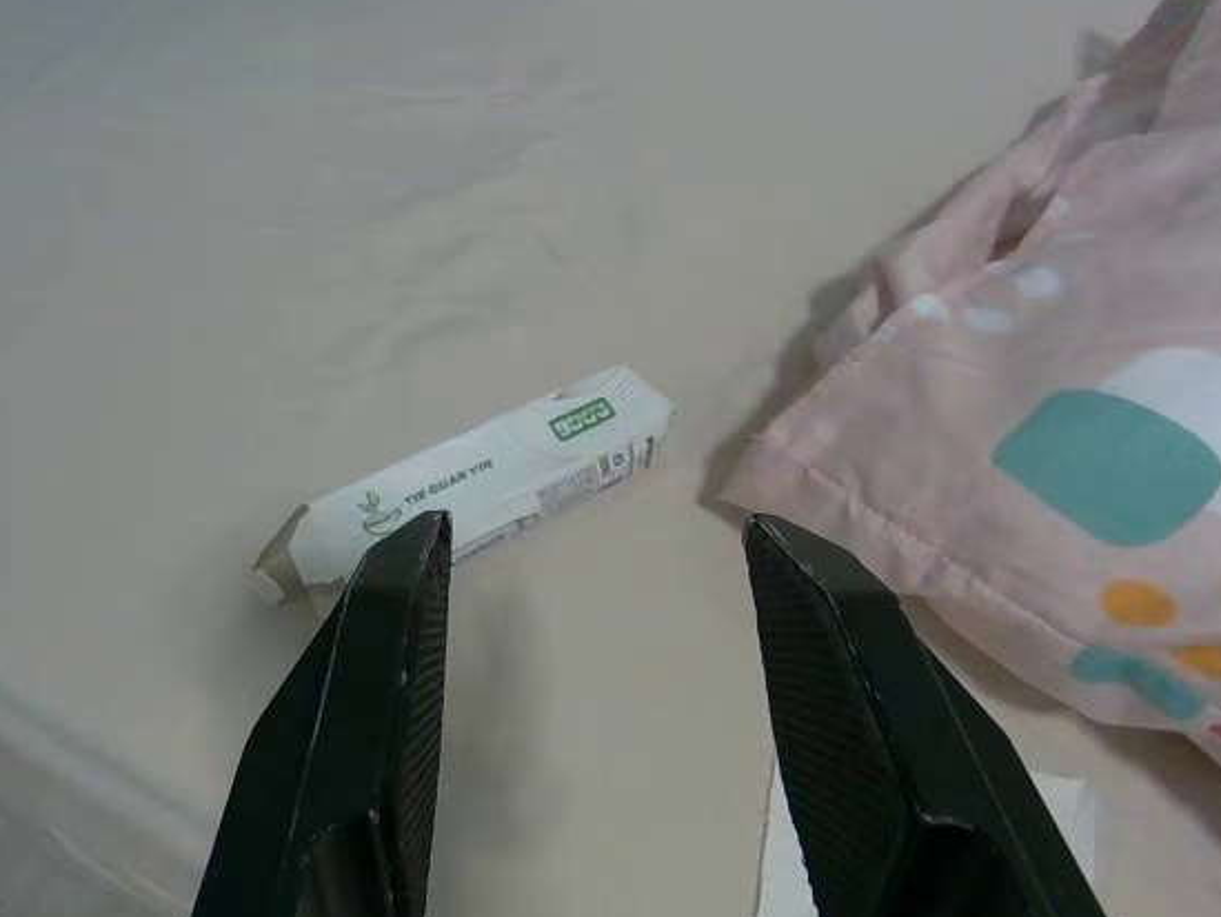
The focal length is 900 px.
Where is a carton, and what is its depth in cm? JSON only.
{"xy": [471, 487], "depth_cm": 32.7}
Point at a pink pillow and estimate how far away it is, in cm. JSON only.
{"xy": [1062, 409], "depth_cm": 28.2}
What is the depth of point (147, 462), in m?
0.366
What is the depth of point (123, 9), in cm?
52.5
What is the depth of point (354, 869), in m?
0.069
